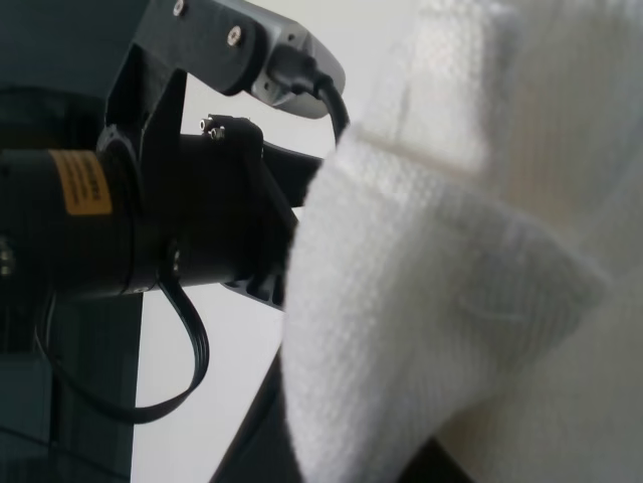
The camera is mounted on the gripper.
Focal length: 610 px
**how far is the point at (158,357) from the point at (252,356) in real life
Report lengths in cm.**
Looks like 26.5 centimetres.

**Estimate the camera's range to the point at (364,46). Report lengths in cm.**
42.3 centimetres.

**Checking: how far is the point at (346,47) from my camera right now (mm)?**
Roughly 439 millimetres from the viewpoint.

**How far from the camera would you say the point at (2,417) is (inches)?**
Roughly 82.7 inches from the viewpoint.

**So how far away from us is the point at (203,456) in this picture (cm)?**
The depth is 62.6 centimetres.

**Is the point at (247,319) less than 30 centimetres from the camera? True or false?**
false

